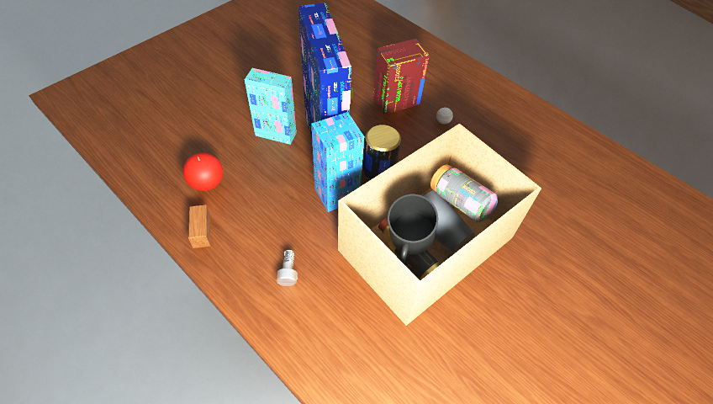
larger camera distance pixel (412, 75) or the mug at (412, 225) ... pixel (412, 75)
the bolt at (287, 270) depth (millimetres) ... 878
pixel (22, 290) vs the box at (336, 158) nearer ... box at (336, 158)
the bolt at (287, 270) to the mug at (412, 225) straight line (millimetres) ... 247
